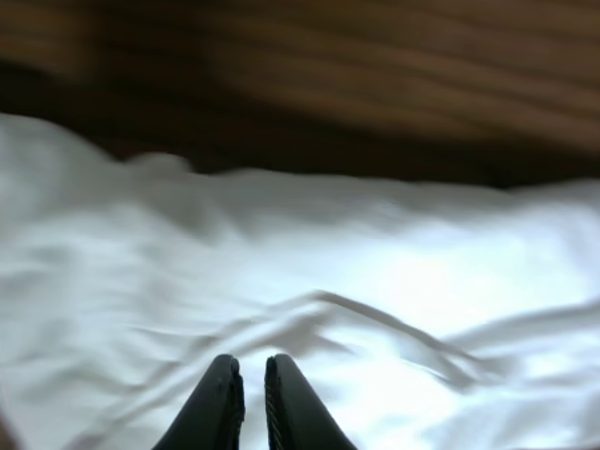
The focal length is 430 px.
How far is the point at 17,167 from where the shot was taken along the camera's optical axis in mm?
125

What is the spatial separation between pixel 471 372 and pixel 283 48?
0.552 ft

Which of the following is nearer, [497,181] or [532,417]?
[497,181]

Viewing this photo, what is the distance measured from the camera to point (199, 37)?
14.1 cm

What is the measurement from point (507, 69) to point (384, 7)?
0.191ft

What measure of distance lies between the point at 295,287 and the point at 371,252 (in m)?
0.033

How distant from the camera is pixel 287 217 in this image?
0.518 ft

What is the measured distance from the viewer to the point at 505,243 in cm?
19.0

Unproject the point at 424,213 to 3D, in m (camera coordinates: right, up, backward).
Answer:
(0.048, 0.005, -0.175)

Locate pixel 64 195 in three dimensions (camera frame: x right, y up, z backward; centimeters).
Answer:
(-7.6, 0.9, -13.2)

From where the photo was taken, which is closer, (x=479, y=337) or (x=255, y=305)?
(x=255, y=305)

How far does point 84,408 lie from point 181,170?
0.343ft

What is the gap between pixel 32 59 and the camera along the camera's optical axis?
128 millimetres

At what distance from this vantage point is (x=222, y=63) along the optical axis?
146 millimetres

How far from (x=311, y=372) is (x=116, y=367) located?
0.081 meters

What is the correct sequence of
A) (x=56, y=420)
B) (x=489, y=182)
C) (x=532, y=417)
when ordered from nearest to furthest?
(x=56, y=420)
(x=489, y=182)
(x=532, y=417)

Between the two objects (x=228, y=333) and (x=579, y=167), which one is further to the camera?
(x=579, y=167)

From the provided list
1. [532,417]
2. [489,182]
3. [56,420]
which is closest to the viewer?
[56,420]

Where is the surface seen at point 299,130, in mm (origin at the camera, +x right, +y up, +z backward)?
(-1, 35, -161)

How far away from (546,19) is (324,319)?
14.6 centimetres

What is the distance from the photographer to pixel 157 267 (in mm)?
151

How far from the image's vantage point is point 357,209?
16.6 centimetres

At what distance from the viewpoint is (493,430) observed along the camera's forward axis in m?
0.233
